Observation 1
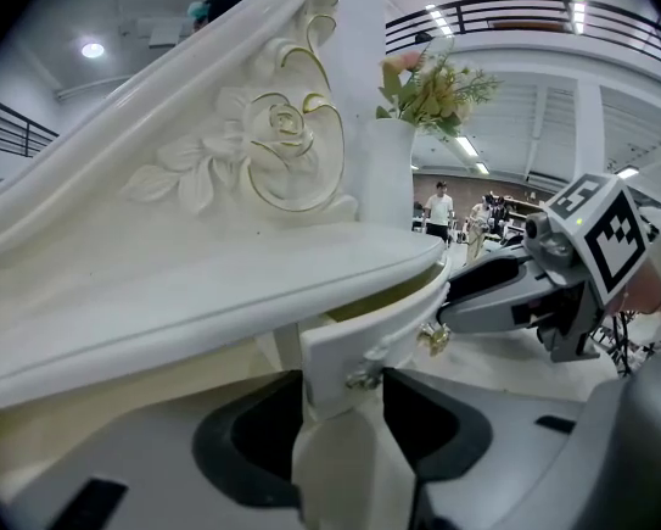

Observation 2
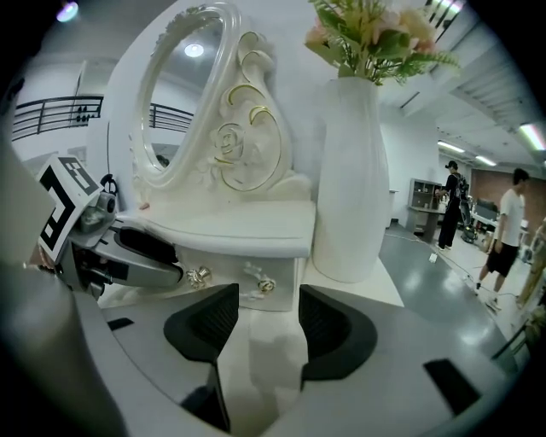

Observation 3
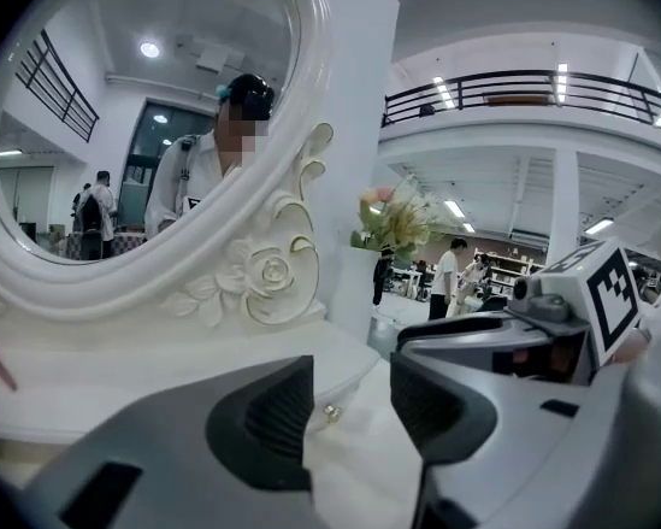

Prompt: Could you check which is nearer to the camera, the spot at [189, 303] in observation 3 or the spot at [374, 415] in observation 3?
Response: the spot at [189, 303] in observation 3

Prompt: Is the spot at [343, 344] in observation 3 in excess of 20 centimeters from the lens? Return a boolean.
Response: true

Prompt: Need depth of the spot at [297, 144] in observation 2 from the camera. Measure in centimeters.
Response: 19.4 centimeters

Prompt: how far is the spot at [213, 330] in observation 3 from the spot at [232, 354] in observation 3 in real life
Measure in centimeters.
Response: 3.8 centimeters

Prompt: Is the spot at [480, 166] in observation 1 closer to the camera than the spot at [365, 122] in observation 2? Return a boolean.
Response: false

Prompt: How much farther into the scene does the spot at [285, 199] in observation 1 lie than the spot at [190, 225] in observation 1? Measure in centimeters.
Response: 4.8 centimeters

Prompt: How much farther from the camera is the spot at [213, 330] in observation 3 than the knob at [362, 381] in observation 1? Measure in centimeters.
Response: 12.7 centimeters

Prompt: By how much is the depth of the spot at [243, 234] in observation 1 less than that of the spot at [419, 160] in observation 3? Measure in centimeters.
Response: 203.6 centimeters

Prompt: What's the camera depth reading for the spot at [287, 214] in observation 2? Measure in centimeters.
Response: 11.7 centimeters

